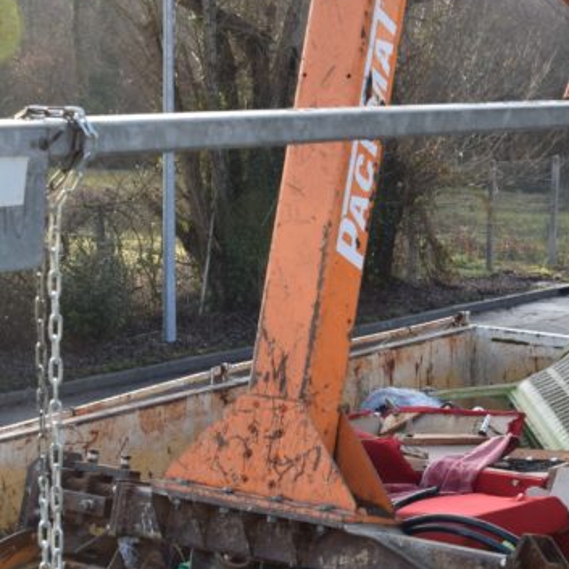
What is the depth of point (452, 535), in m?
4.39
